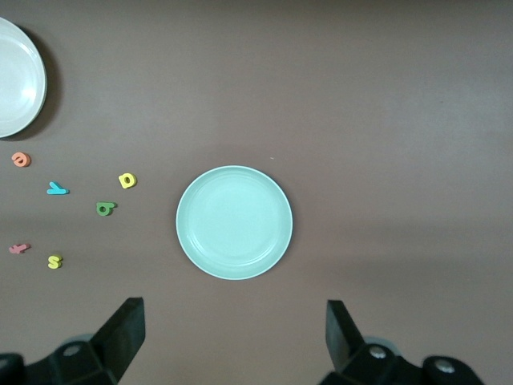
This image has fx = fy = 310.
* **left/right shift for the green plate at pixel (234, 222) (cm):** left 2.8
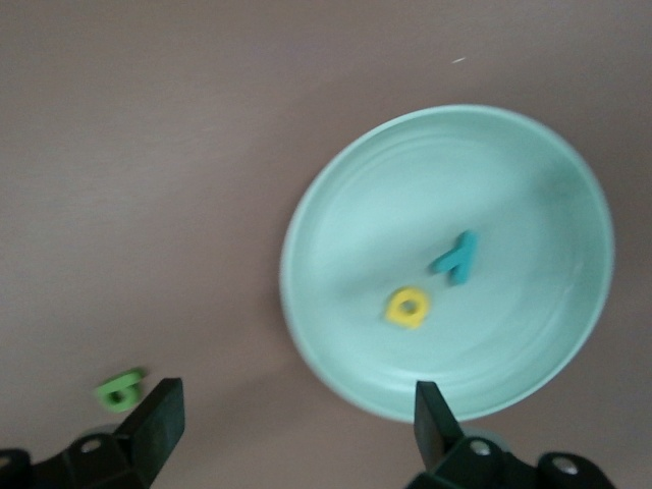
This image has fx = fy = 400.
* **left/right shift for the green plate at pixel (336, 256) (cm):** right 1.7
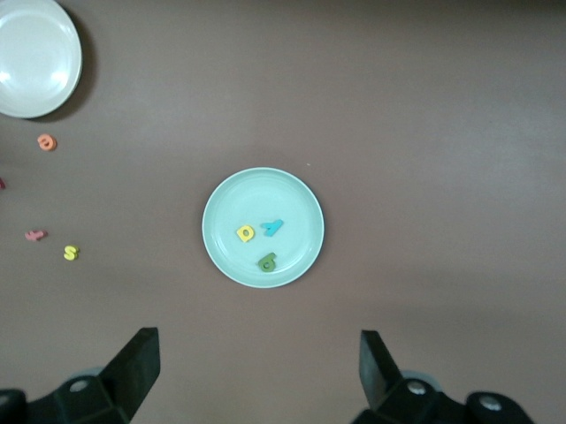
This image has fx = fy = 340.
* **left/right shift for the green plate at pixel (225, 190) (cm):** left 8.2
